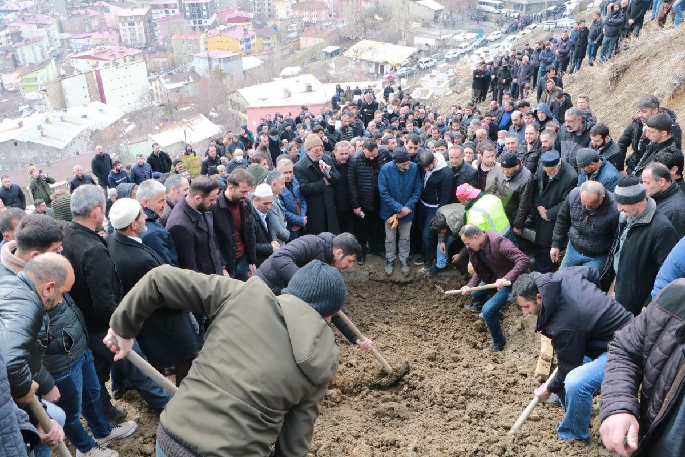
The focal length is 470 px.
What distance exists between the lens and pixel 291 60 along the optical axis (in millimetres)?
70500

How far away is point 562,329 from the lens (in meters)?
3.54

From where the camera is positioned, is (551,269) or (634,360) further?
(551,269)

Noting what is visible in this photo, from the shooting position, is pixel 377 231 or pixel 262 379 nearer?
pixel 262 379

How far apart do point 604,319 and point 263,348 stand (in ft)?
8.67

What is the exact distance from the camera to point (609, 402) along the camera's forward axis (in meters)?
2.47

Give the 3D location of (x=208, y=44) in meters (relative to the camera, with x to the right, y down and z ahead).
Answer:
(-21.39, -29.42, 75.88)

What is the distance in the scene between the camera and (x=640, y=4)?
13320mm

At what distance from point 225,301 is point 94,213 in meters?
1.80

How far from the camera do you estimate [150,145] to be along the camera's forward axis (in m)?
38.9

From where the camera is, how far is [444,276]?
7.00m

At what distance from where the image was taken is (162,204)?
4.55 meters

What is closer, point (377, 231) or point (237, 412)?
point (237, 412)

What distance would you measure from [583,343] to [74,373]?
379cm

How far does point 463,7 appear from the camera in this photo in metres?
74.8

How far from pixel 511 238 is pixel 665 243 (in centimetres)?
189

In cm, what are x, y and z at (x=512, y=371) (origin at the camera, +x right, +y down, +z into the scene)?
(176, 147, 491)

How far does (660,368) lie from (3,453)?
3.20 m

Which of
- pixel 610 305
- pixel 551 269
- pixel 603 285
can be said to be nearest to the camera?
pixel 610 305

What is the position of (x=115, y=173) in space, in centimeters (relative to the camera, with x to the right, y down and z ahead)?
(-541, -131, 1129)

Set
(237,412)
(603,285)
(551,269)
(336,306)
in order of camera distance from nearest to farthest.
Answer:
(237,412)
(336,306)
(603,285)
(551,269)

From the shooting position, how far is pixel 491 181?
6410mm

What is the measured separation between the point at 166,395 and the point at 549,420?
131 inches
